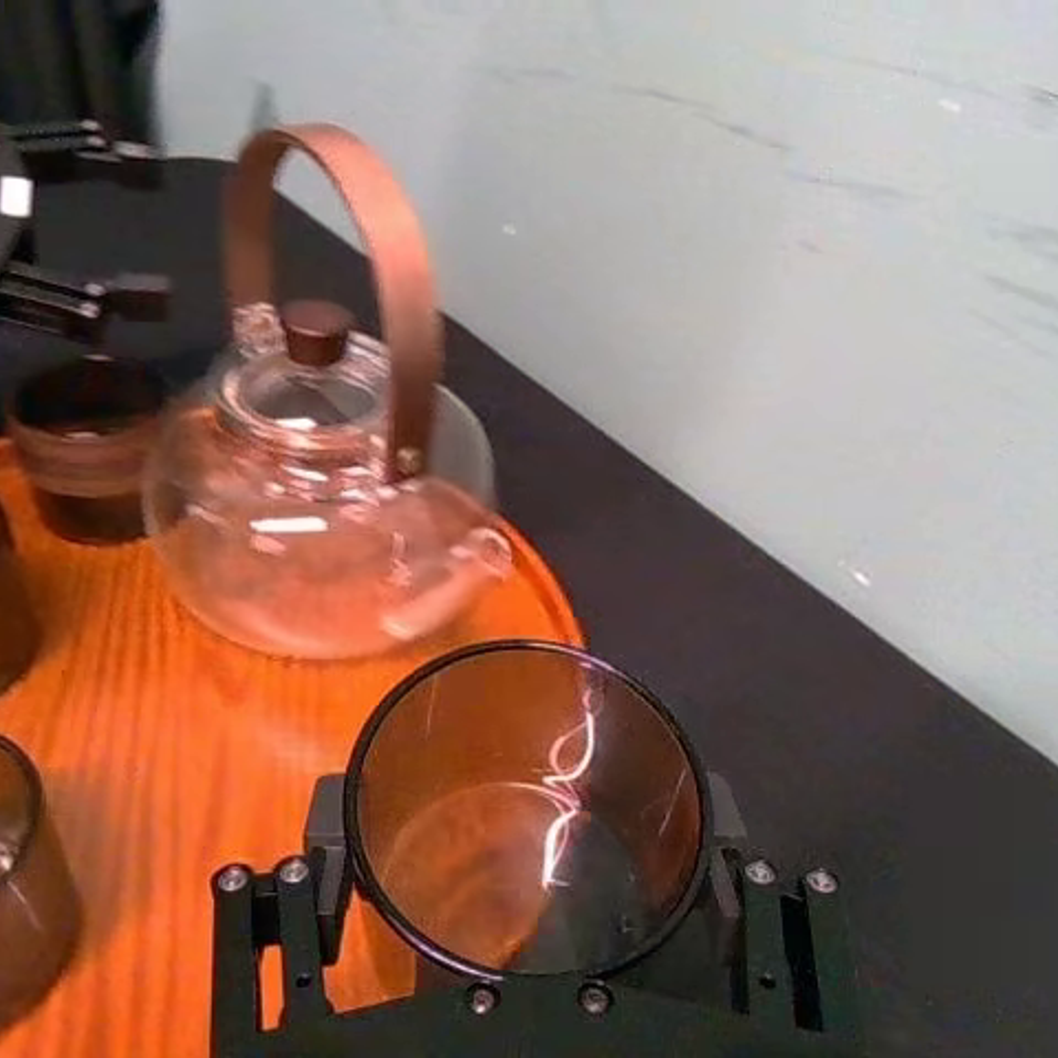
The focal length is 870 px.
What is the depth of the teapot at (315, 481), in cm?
33.2
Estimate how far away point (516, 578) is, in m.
0.40
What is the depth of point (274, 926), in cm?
15.1
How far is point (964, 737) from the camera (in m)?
0.36
